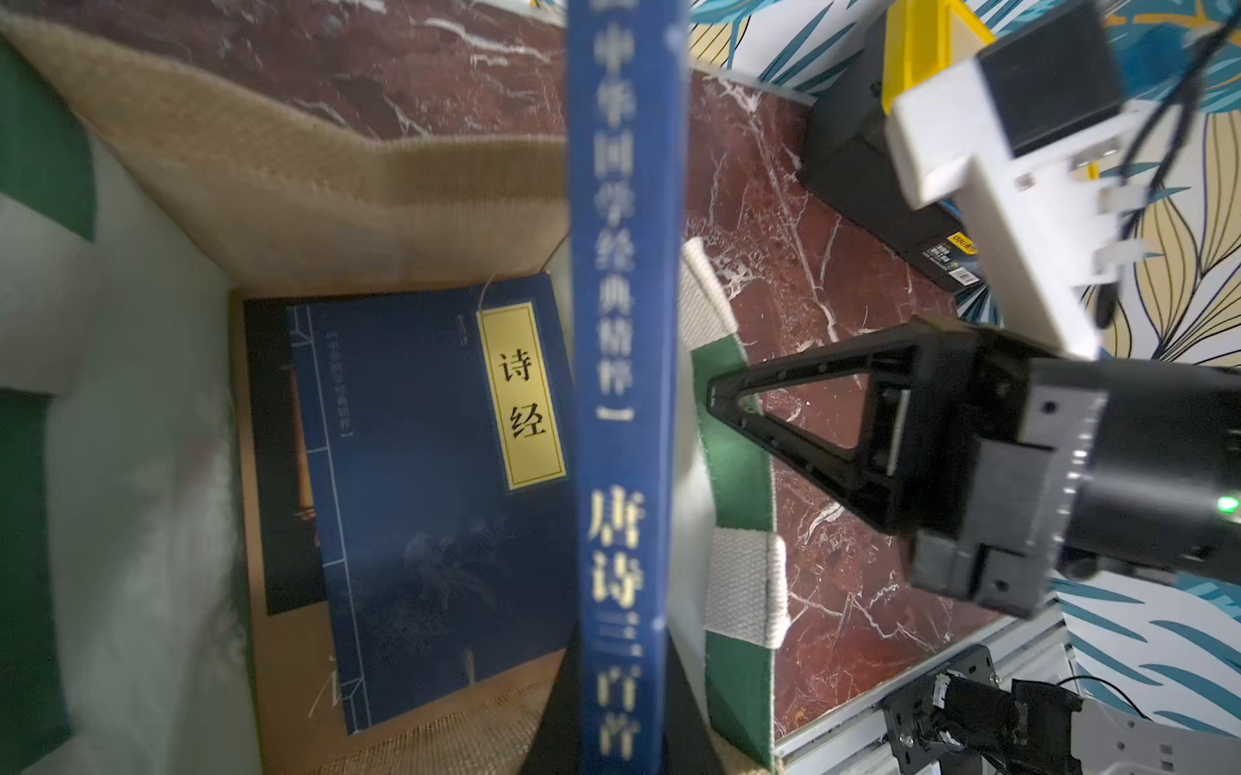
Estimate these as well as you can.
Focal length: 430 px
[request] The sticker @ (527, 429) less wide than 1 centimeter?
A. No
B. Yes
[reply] A. No
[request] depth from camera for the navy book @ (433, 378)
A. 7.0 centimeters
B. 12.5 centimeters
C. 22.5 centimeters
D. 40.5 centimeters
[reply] C. 22.5 centimeters
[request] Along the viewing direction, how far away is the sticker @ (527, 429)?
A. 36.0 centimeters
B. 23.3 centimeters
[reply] B. 23.3 centimeters
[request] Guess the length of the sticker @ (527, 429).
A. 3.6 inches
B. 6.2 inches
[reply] A. 3.6 inches
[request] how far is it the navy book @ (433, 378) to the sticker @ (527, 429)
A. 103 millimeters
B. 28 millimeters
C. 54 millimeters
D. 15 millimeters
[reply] C. 54 millimeters
